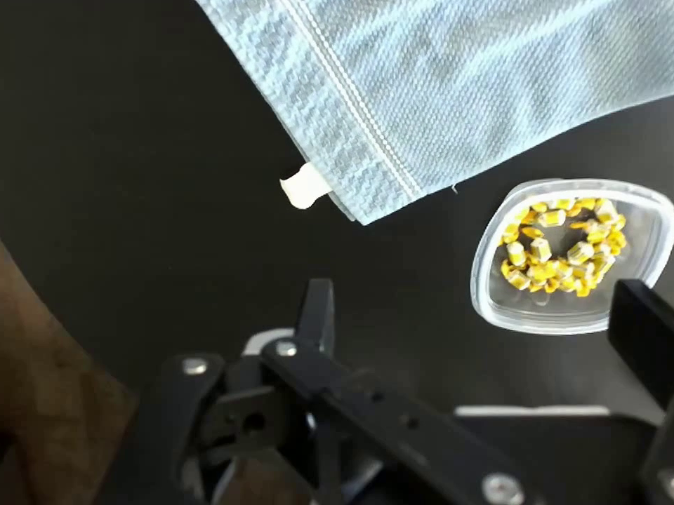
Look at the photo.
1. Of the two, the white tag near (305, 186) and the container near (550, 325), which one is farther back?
the container
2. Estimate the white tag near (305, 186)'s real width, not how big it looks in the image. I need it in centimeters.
Just about 3.8 centimeters.
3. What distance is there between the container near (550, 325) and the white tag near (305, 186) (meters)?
approx 0.306 meters
